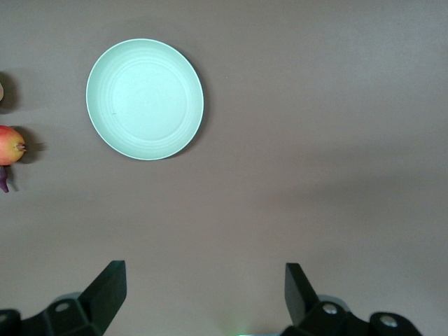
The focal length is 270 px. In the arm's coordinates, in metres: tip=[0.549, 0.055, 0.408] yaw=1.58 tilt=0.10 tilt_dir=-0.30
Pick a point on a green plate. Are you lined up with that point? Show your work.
Green plate: at (145, 99)
Where the gripper would land: (224, 156)
Error right in the image ≈ -0.155 m
Error up in the image ≈ 0.118 m
Image right, in the arm's axes = (cos(yaw), sin(yaw)) = (cos(1.58), sin(1.58)) = (-0.009, 1.000)
Image up, in the arm's axes = (-sin(yaw), cos(yaw)) = (-1.000, -0.009)
Move = error right · image right + error up · image up = -0.155 · (-0.009, 1.000) + 0.118 · (-1.000, -0.009) = (-0.117, -0.156) m
Target = tip + move = (0.549, 0.055) + (-0.117, -0.156) = (0.432, -0.101) m
Distance to move = √((-0.117)² + (-0.156)²) = 0.195 m
Lined up (within 0.02 m)? 0.195 ≥ 0.02, so no
